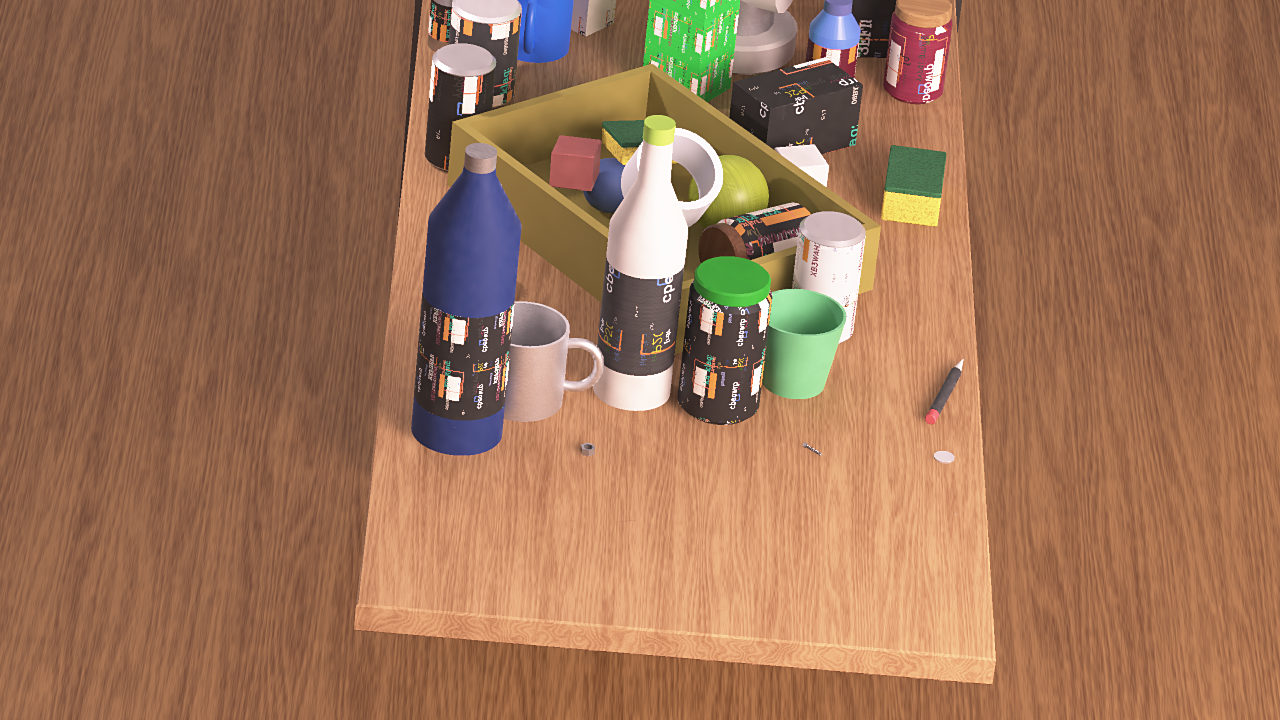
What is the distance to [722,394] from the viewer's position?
5.440 meters

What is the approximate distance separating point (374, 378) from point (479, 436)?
1490 millimetres

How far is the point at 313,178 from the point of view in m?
7.247

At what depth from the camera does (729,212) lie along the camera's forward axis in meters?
5.717

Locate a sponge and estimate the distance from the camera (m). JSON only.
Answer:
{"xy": [913, 185], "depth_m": 5.816}

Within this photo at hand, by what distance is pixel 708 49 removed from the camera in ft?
19.576

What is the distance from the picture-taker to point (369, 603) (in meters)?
5.151

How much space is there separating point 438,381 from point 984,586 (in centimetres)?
55.3

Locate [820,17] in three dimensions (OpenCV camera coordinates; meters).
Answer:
(0.192, -0.365, 5.997)

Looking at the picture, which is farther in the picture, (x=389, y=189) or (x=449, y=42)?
(x=389, y=189)

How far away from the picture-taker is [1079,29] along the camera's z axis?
778.6 centimetres

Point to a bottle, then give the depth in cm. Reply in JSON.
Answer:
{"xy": [643, 281], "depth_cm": 539.5}

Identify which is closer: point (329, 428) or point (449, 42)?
point (449, 42)

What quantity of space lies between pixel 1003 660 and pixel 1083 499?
1.222ft

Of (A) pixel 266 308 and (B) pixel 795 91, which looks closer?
(B) pixel 795 91

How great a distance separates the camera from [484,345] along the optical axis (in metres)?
5.315

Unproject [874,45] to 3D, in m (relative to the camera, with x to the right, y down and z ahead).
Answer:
(0.255, -0.342, 6.120)

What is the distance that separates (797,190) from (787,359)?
0.315 metres

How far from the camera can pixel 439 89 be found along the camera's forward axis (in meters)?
5.787
